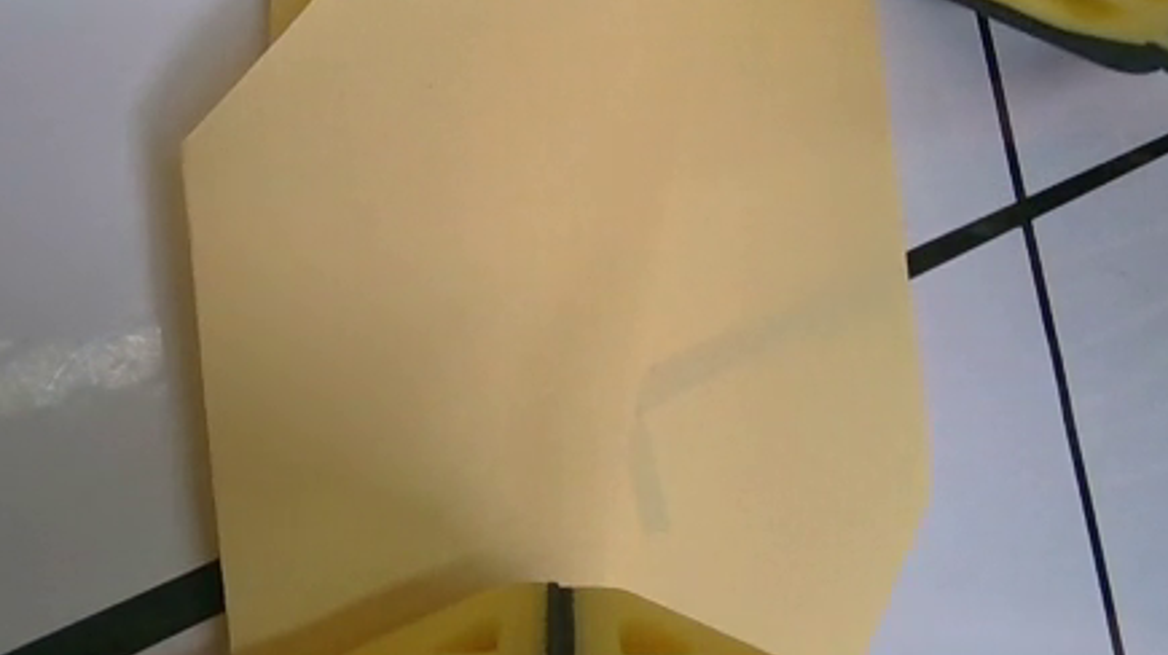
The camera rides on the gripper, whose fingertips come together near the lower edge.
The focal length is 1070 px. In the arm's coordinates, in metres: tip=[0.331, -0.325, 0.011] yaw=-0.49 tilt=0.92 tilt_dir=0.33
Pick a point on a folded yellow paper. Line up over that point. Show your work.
Folded yellow paper: pixel (549, 224)
Spot straight below the gripper: (507, 631)
Gap right in the picture ≈ 0.004 m
Gap up in the picture ≈ 0.039 m
Picture right, in the arm's axes = (cos(yaw), sin(yaw)) = (cos(-0.49), sin(-0.49)) = (0.882, -0.471)
Picture up, in the arm's axes = (-sin(yaw), cos(yaw)) = (0.471, 0.882)
Move = gap right * picture right + gap up * picture up = 0.004 * (0.882, -0.471) + 0.039 * (0.471, 0.882) = (0.022, 0.033) m
New position = tip + move = (0.331, -0.325) + (0.022, 0.033) = (0.353, -0.292) m
Length of the move = sqrt(0.022^2 + 0.033^2) = 0.040 m
Lined up already (within 0.02 m)? 0.040 >= 0.02, so no
